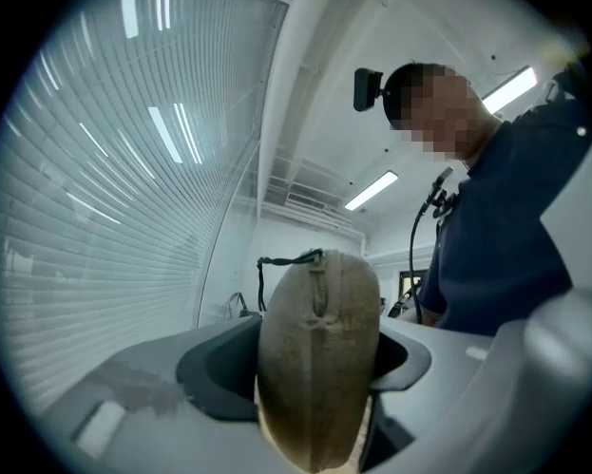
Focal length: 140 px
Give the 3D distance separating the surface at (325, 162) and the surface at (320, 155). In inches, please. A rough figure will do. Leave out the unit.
8

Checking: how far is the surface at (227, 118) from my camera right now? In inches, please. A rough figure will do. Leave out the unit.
22

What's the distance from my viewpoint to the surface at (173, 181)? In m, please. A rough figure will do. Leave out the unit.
0.39

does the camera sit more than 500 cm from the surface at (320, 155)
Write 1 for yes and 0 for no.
0

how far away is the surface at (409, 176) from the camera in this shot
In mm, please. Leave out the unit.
2274

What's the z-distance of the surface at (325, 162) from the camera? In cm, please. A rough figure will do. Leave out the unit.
267

